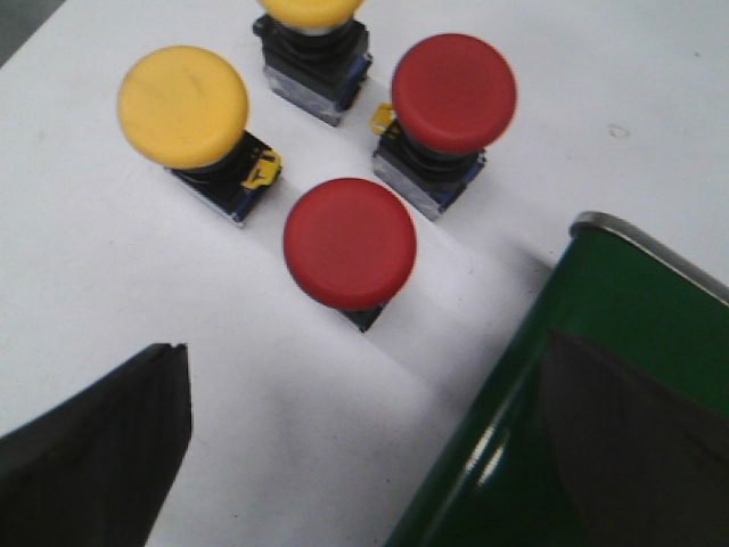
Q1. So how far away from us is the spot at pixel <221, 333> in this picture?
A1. 22.6 cm.

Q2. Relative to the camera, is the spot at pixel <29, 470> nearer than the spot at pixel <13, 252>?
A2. Yes.

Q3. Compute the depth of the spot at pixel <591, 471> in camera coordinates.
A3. 9.5 cm.

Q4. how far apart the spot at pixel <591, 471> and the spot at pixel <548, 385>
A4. 2.2 cm.

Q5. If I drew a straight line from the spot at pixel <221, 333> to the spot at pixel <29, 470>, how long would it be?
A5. 16.3 cm.

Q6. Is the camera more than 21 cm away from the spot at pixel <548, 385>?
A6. No.

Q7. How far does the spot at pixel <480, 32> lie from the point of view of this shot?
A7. 26.2 cm.

